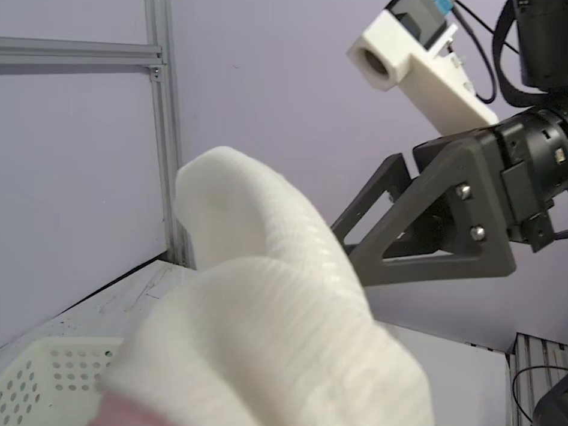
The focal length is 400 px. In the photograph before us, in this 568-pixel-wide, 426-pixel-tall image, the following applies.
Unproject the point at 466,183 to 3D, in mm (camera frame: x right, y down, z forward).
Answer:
(87, -13, 180)

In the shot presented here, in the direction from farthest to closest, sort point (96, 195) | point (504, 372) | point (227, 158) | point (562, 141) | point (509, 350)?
point (96, 195) > point (509, 350) > point (504, 372) > point (562, 141) > point (227, 158)

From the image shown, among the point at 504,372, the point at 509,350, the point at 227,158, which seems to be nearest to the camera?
the point at 227,158

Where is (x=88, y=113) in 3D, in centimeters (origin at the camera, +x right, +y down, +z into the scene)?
(-29.5, -15.0, 74.5)

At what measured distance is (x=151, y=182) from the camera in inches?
34.86

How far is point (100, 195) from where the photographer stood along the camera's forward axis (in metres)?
0.794

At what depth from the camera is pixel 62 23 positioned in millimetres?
674

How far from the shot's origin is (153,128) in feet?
2.828

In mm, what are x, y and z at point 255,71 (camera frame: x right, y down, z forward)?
(-43, -237, 752)

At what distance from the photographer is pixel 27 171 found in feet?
2.247

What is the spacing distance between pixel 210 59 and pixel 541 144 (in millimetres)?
687

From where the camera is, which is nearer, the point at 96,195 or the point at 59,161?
the point at 59,161

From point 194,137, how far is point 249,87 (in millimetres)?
159

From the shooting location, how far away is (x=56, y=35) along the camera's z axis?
2.199ft

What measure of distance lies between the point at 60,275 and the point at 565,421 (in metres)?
0.745

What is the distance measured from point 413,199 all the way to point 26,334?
2.336 feet

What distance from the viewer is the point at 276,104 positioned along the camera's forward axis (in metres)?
0.754

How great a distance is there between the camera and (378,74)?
0.231 m

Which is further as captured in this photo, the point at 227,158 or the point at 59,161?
the point at 59,161

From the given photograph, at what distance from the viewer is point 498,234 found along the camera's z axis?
0.583 feet

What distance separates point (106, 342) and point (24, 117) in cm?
32.0

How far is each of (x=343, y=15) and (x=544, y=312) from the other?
0.590 metres
